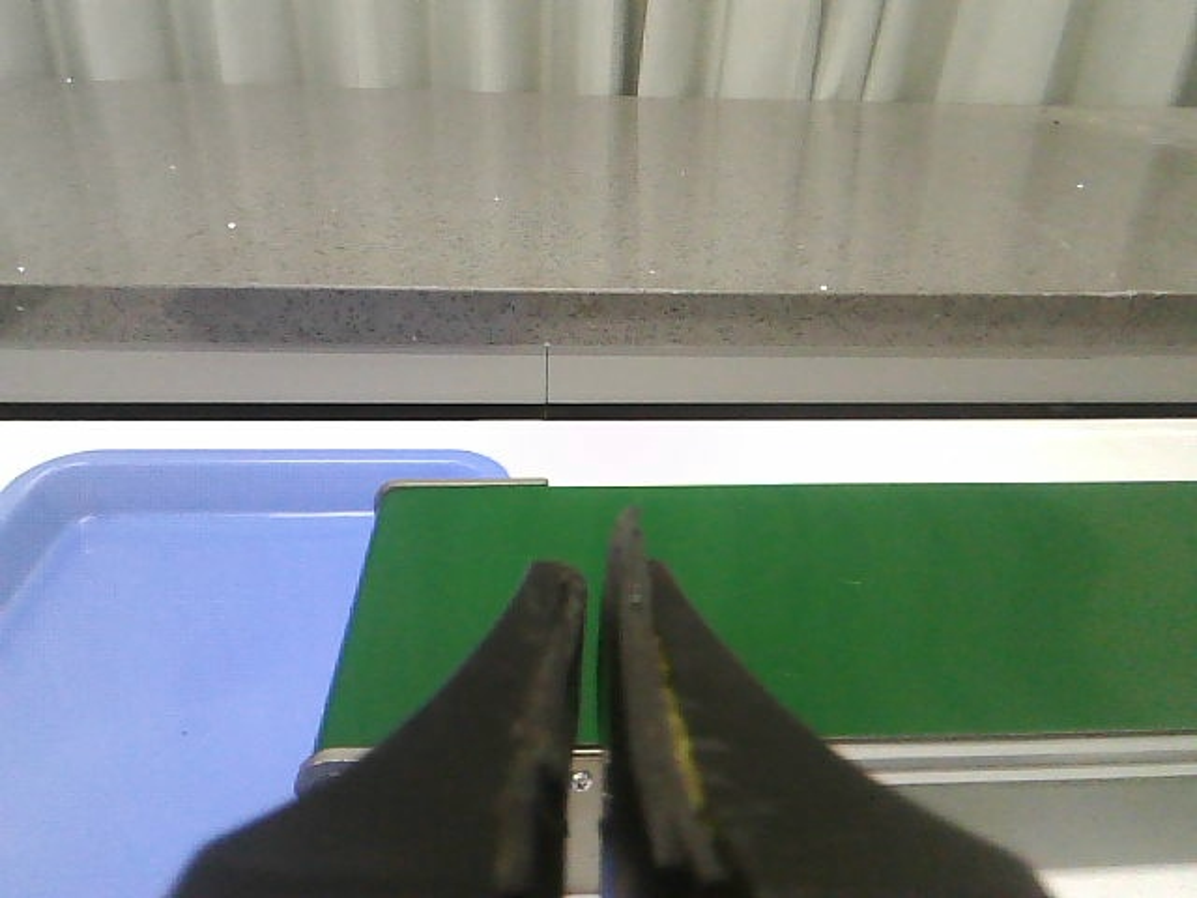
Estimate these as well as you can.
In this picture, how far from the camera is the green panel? 36.4 cm.
